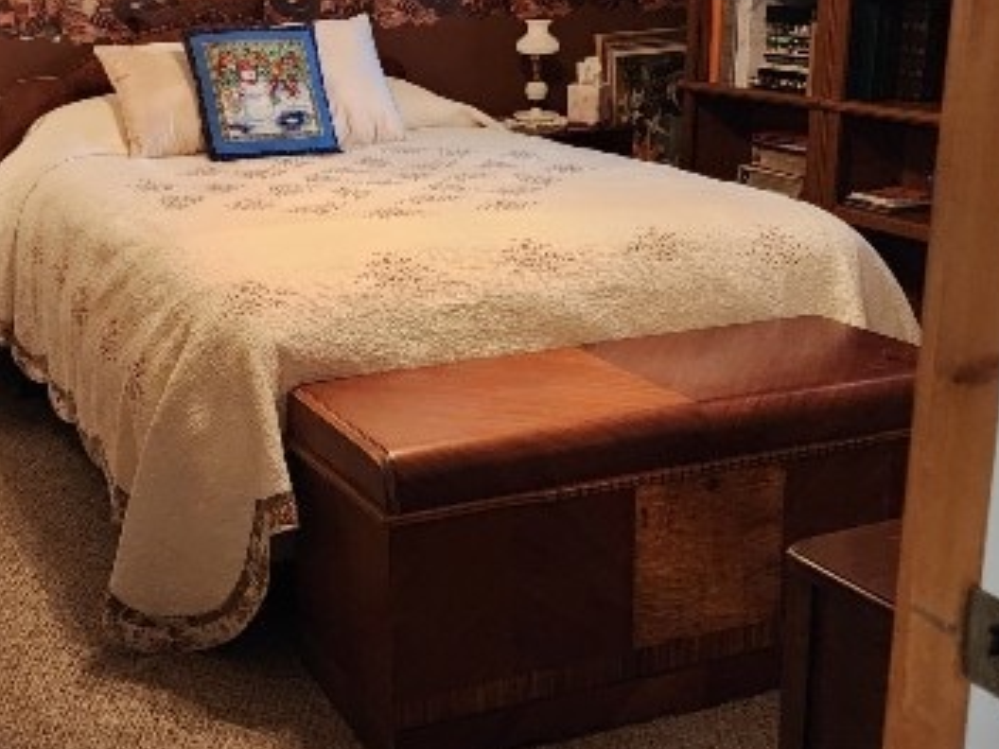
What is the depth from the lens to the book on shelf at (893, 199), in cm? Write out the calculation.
Edge pixels: (844, 202), (931, 195)
Physical size across the view ≈ 27.5 cm
Size in pixels = √((931 − 844)² + (202 − 195)²) = 87 px
Focal length ≈ 1360 px
Depth = focal length × physical size / size in pixels = 1360 × 27.5 / 87 = 429.9 cm
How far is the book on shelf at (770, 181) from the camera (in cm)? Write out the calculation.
Edge pixels: (737, 177), (804, 185)
Physical size across the view ≈ 23.5 cm
Size in pixels = √((804 − 737)² + (185 − 177)²) = 67 px
Depth = focal length × physical size / size in pixels = 1360 × 23.5 / 67 = 477.0 cm
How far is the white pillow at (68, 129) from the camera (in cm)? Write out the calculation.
Edge pixels: (21, 143), (123, 141)
Physical size across the view ≈ 30.0 cm
Size in pixels = √((123 − 21)² + (143 − 141)²) = 102 px
Depth = focal length × physical size / size in pixels = 1360 × 30.0 / 102 = 400.0 cm
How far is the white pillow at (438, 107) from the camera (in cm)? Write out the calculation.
Edge pixels: (388, 83), (502, 127)
Physical size across the view ≈ 39.6 cm
Size in pixels = √((502 − 388)² + (127 − 83)²) = 122 px
Depth = focal length × physical size / size in pixels = 1360 × 39.6 / 122 = 441.4 cm
